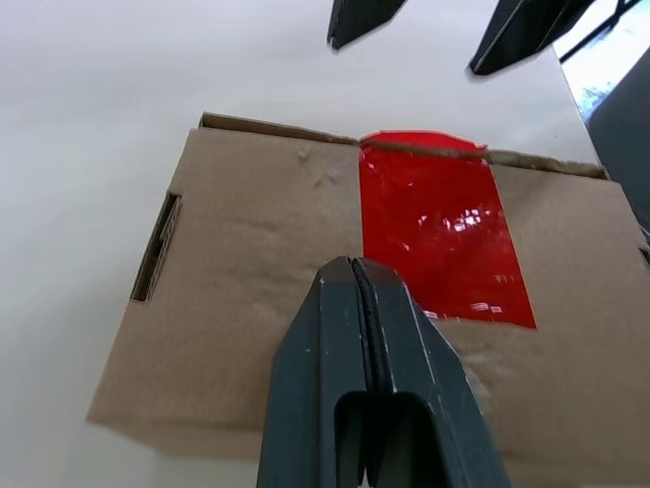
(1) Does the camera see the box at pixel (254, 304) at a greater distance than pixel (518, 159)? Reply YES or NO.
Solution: NO
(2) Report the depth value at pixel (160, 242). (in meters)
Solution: Approx. 0.101 meters
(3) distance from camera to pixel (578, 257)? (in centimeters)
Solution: Approx. 11.1 centimeters
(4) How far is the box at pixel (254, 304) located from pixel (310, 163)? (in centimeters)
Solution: Approx. 4.8 centimeters
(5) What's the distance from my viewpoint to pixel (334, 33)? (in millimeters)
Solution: Approx. 123 millimeters
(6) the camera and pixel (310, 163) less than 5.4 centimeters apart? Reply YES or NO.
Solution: NO
